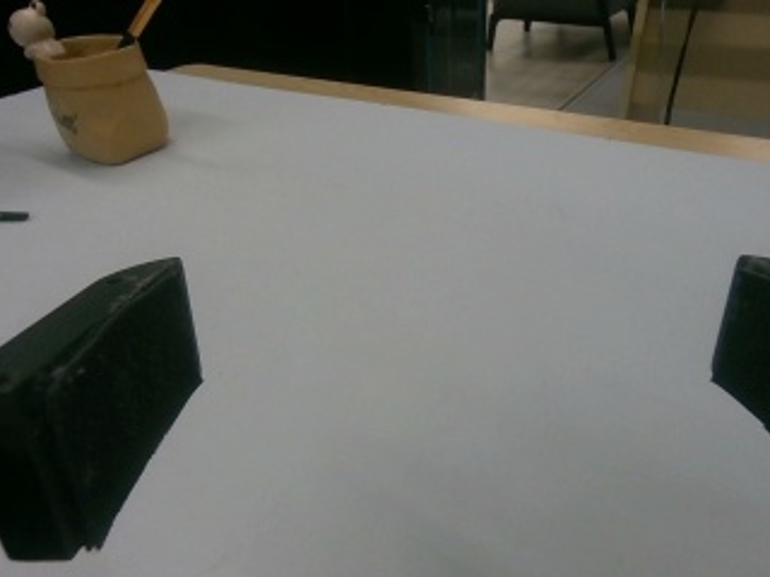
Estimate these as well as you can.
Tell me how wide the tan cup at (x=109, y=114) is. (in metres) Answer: Somewhere near 0.072 metres.
